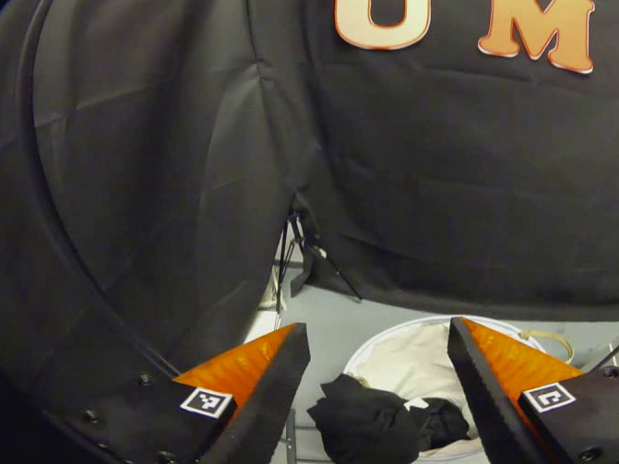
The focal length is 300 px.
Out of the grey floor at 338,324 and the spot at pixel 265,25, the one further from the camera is the grey floor at 338,324.
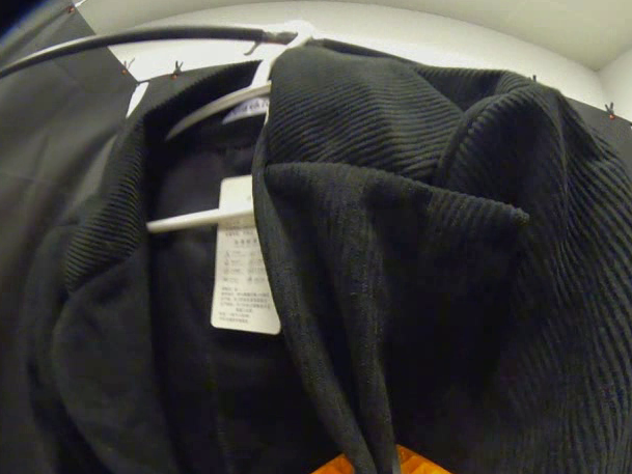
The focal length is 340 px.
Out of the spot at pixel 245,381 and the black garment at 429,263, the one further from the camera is the spot at pixel 245,381.
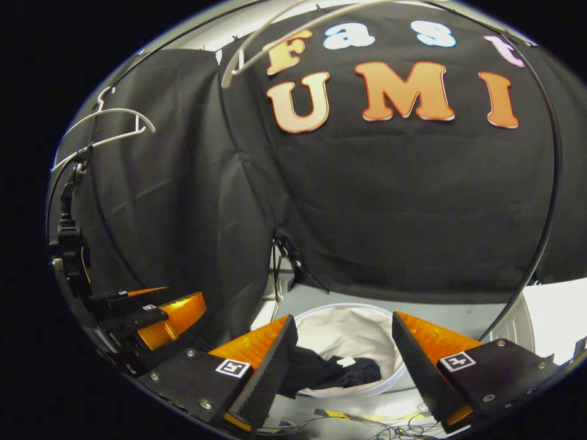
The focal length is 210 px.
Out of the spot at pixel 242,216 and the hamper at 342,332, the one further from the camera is the spot at pixel 242,216.
